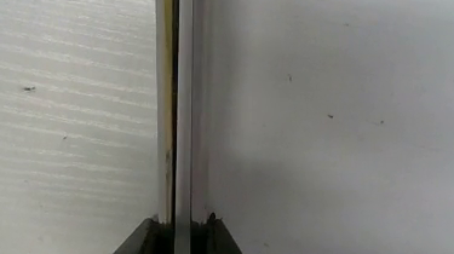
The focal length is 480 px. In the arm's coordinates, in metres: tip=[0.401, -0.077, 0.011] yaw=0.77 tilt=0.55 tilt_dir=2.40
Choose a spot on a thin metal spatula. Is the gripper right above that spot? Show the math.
Thin metal spatula: at (182, 62)
Going straight down, the gripper lands at: (183, 230)
Gap right in the picture ~ 0.001 m
Gap up in the picture ~ 0.052 m
Picture right, in the arm's axes = (cos(yaw), sin(yaw)) = (cos(0.77), sin(0.77)) = (0.718, 0.696)
Picture up, in the arm's axes = (-sin(yaw), cos(yaw)) = (-0.696, 0.718)
Move = gap right * picture right + gap up * picture up = 0.001 * (0.718, 0.696) + 0.052 * (-0.696, 0.718) = (-0.035, 0.038) m
Target = tip + move = (0.401, -0.077) + (-0.035, 0.038) = (0.366, -0.039) m
Length of the move = sqrt((-0.035)**2 + 0.038**2) = 0.052 m
Lined up (within 0.02 m)? 0.052 >= 0.02, so no
